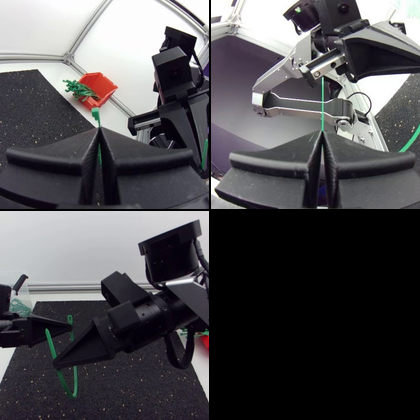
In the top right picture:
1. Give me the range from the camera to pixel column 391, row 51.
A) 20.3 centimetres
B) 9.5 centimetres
B
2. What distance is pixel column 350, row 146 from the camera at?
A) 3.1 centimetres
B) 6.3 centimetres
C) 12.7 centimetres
B
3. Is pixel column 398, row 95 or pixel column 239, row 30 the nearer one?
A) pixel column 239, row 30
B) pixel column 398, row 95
B
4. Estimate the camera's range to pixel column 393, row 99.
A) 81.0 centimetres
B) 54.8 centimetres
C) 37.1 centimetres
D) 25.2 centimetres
C
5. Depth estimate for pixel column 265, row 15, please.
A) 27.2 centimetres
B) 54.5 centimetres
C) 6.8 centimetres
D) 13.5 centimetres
B
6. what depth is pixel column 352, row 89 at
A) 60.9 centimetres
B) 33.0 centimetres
A
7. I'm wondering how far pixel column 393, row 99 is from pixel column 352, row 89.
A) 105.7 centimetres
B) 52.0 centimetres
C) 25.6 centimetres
C
